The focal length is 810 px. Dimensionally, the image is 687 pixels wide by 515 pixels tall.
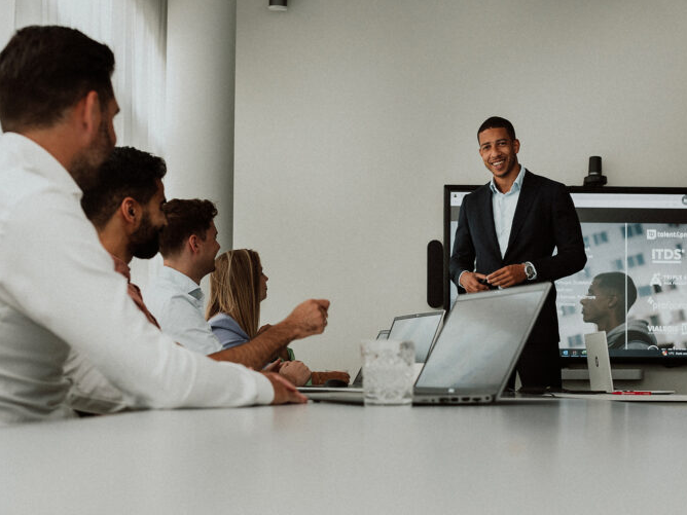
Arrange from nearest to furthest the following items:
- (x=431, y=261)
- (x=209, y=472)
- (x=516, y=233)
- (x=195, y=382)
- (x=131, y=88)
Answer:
(x=209, y=472), (x=195, y=382), (x=516, y=233), (x=131, y=88), (x=431, y=261)

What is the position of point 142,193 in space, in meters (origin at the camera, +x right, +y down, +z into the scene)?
(-0.53, -0.17, 2.14)

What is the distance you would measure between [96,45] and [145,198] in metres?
0.79

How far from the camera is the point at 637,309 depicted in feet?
16.1

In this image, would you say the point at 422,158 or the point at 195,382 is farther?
the point at 422,158

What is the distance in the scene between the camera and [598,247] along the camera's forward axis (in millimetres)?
4932

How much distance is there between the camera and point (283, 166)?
5.21 meters

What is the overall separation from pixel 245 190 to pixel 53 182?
407 centimetres

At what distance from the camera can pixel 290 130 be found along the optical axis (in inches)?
205

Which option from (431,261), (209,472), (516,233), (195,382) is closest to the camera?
(209,472)

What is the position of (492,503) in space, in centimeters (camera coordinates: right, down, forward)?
(9, 15, 51)

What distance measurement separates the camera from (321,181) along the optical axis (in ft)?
17.0

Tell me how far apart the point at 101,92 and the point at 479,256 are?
2.51 meters

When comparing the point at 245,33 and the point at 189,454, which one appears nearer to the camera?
the point at 189,454

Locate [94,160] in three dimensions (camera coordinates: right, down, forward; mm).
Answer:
(-435, -169, 1411)

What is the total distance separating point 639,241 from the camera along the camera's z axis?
495 cm

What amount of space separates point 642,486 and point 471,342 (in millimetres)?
909

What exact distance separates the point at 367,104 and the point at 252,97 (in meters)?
0.74

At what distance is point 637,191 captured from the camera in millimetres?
4975

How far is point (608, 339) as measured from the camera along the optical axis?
4864 mm

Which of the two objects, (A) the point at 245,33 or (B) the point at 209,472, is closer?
(B) the point at 209,472

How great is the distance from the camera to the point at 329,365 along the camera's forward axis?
5103 millimetres

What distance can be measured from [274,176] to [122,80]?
4.41 ft
